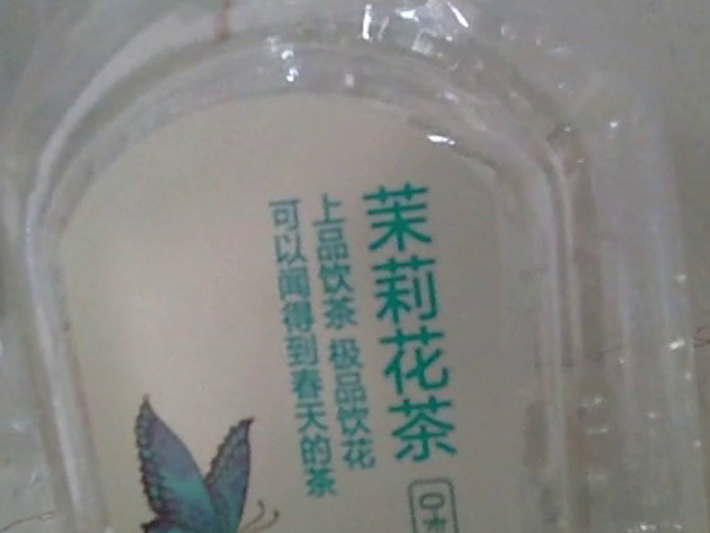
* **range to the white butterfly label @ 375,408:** 6.0 cm
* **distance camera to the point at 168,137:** 6.3 cm
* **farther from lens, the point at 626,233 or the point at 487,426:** the point at 626,233
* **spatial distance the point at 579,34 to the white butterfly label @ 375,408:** 6.4 cm
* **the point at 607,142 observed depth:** 9.6 cm
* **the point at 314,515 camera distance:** 6.0 cm
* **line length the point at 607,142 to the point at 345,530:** 6.3 cm
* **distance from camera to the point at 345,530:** 6.0 cm
